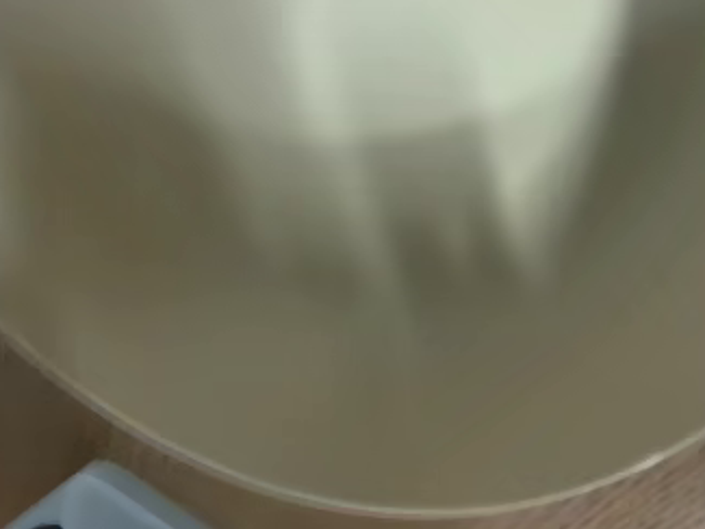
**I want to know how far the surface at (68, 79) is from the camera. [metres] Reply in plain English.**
It's about 0.163 m away.

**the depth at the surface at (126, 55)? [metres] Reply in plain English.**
Looks like 0.167 m.

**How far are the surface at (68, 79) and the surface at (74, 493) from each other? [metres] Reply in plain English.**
Close to 0.192 m.

